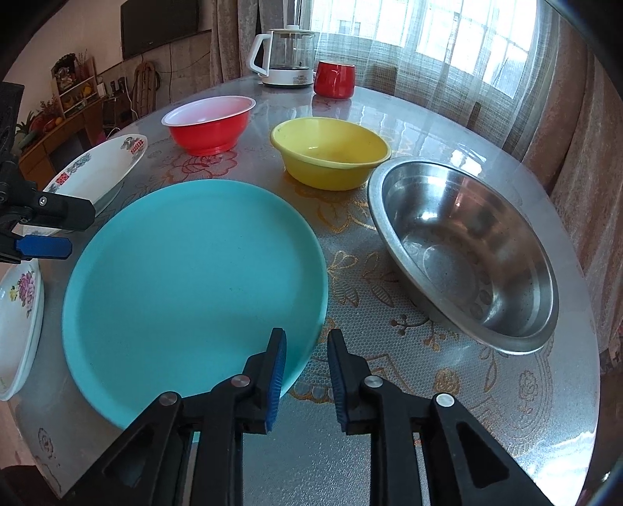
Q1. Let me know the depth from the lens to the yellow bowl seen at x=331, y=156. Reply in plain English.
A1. Roughly 25.0 cm from the viewpoint.

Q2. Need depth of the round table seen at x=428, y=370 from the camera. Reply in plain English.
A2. Somewhere near 13.0 cm.

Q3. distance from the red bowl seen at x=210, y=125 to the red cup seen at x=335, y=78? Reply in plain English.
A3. Just about 34.4 cm.

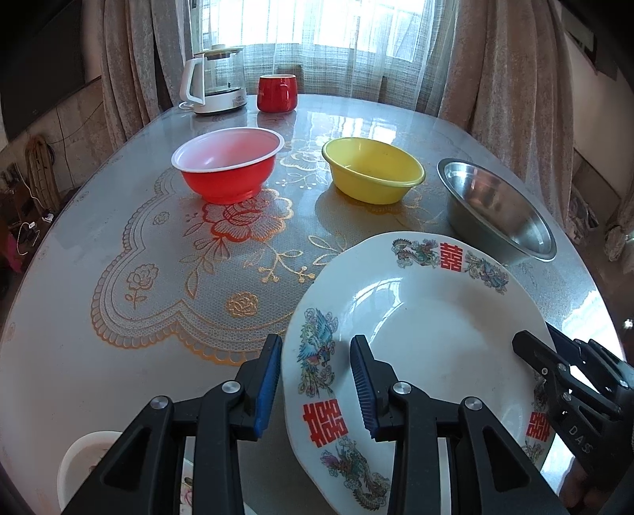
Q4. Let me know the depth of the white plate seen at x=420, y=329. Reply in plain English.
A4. Roughly 15.3 cm from the viewpoint.

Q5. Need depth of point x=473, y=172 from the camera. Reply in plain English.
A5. Somewhere near 24.2 cm.

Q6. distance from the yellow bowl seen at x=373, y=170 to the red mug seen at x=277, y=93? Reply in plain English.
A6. Just about 30.6 cm.

